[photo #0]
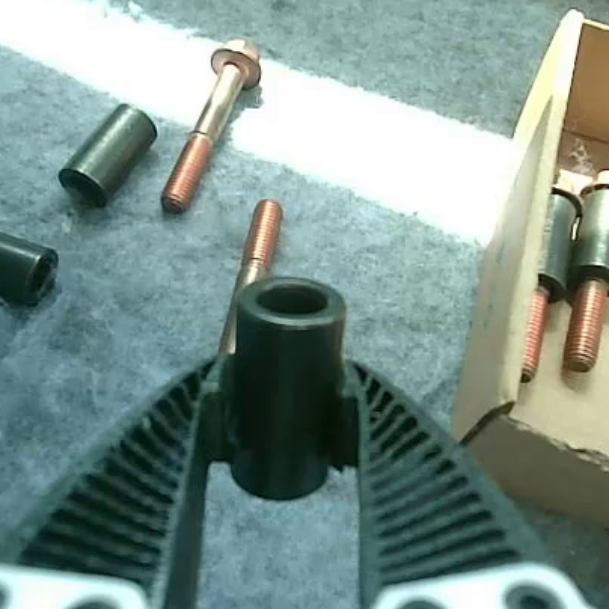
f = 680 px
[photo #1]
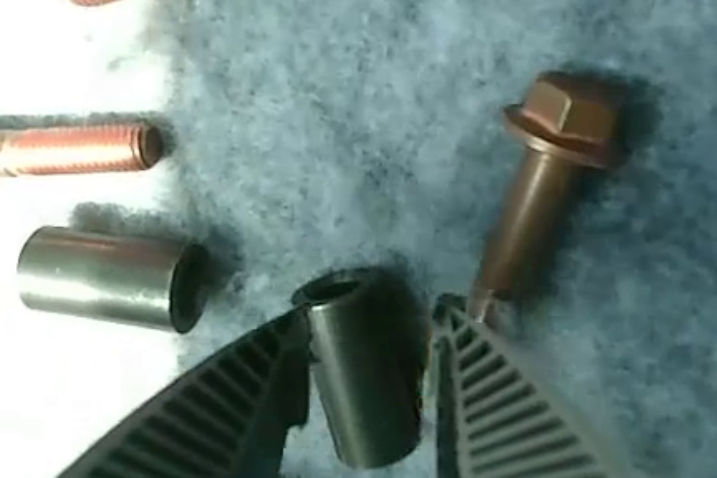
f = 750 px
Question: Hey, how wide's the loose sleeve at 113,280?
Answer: Around 1.7 centimetres

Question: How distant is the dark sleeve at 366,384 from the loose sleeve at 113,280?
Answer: Around 5.1 centimetres

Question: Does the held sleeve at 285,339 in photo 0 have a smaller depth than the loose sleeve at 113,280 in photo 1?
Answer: Yes

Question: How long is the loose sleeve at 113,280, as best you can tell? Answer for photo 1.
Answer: Around 3.6 centimetres

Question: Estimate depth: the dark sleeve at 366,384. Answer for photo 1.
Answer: Around 13.5 centimetres

